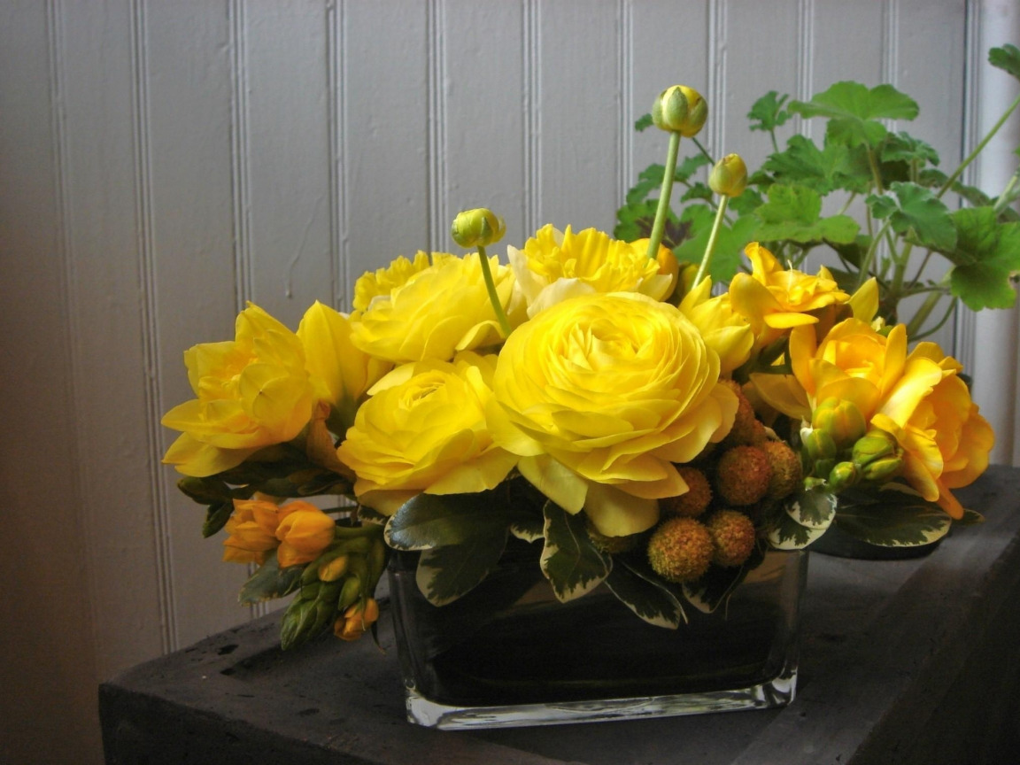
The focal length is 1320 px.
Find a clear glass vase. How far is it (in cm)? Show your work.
Pixel: (591, 650)
Edge pixels: (397, 650), (796, 646)
Size in pixels = √((796 − 397)² + (650 − 646)²) = 399 px
Physical size ≈ 15.0 cm
Distance from the camera = focal length × physical size / size in pixels = 1320 × 15.0 / 399 = 49.6 cm
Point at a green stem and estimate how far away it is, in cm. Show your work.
Pixel: (664, 197)
Edge pixels: (652, 259), (676, 133)
Size in pixels = √((676 − 652)² + (259 − 133)²) = 128 px
Physical size ≈ 5.0 cm
Distance from the camera = focal length × physical size / size in pixels = 1320 × 5.0 / 128 = 51.6 cm
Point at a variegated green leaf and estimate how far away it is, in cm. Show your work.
Pixel: (570, 555)
Edge pixels: (552, 502), (583, 594)
Size in pixels = √((583 − 552)² + (594 − 502)²) = 97 px
Physical size ≈ 3.3 cm
Distance from the camera = focal length × physical size / size in pixels = 1320 × 3.3 / 97 = 44.9 cm
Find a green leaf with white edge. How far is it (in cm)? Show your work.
Pixel: (447, 519)
Edge pixels: (386, 531), (509, 508)
Size in pixels = √((509 − 386)² + (531 − 508)²) = 125 px
Physical size ≈ 4.4 cm
Distance from the camera = focal length × physical size / size in pixels = 1320 × 4.4 / 125 = 46.5 cm
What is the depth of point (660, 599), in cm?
46.5
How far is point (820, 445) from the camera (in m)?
0.463
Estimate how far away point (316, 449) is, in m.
0.487
